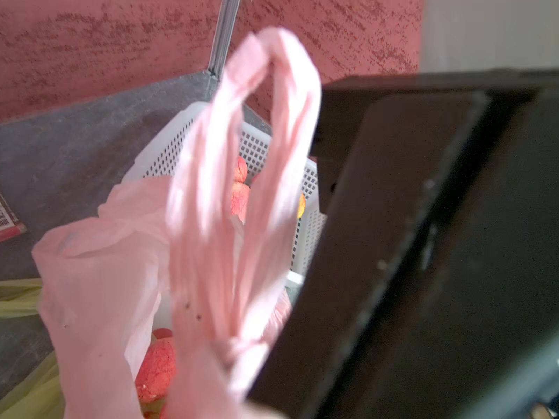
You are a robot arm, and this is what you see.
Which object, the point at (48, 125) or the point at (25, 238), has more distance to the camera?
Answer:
the point at (48, 125)
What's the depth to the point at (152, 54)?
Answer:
54 centimetres
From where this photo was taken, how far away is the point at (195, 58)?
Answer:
67 centimetres
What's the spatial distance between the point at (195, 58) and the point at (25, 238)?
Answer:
57 centimetres
